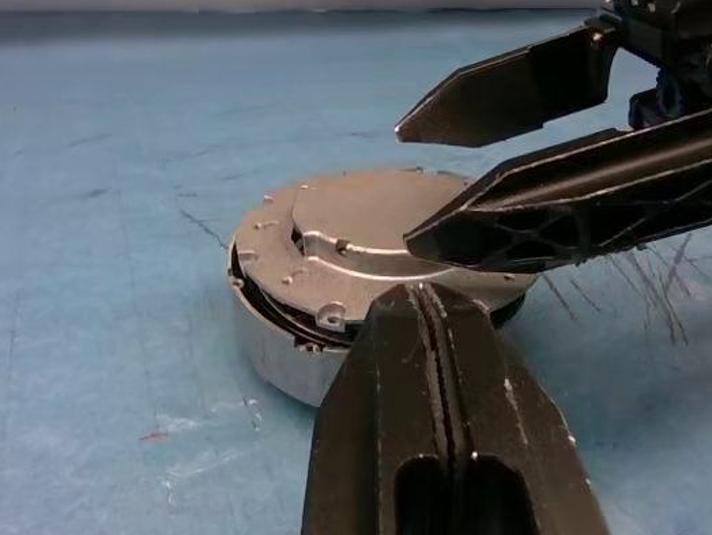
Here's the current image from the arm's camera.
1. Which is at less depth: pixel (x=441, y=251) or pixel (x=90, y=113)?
Pixel (x=441, y=251)
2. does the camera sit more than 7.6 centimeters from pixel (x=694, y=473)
Yes
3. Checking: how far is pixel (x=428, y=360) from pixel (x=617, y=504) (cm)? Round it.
11 centimeters
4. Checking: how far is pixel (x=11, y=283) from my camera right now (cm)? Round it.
20 centimeters
